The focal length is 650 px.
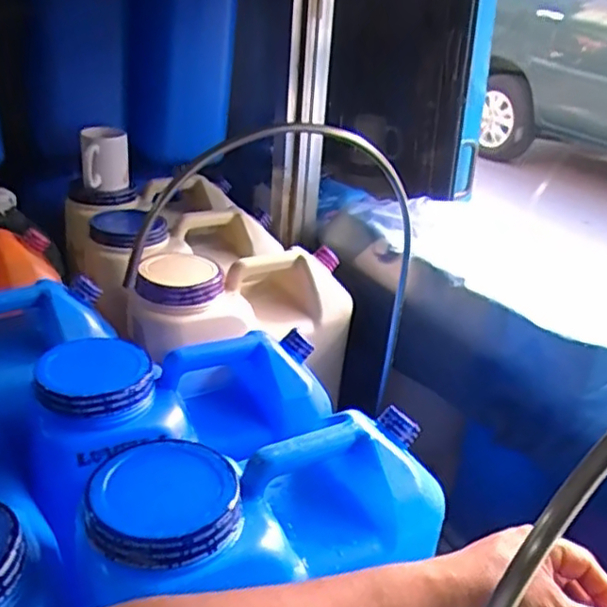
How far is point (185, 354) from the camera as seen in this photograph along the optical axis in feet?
2.490

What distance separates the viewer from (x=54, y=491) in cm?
65.5

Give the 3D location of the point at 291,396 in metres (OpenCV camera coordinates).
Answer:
(-0.014, 0.111, 0.771)

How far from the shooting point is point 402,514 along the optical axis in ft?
2.003

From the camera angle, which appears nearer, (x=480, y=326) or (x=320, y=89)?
(x=480, y=326)

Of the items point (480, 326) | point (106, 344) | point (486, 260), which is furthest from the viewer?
point (486, 260)

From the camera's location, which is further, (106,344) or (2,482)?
(106,344)

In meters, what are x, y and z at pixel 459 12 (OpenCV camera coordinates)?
(0.319, -0.595, 1.323)

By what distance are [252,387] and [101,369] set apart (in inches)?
7.01

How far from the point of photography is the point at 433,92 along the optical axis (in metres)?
1.431

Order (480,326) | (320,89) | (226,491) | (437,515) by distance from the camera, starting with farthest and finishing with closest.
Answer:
(320,89) > (480,326) > (437,515) > (226,491)

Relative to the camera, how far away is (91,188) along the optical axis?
119.8 centimetres

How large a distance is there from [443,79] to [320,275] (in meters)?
0.621

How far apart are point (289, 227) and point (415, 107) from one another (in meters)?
0.469

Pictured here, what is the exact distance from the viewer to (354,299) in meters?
1.058

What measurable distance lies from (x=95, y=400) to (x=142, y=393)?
5.4cm

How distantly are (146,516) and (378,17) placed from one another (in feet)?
4.117

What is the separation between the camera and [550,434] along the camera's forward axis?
0.830m

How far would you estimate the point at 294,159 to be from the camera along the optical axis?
1.181 meters

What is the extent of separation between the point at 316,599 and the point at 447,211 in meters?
1.050

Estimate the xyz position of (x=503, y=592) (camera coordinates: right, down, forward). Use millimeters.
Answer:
(77, 111, 249)

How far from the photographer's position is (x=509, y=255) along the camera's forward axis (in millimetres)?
1372

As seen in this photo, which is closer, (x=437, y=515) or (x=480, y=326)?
(x=437, y=515)
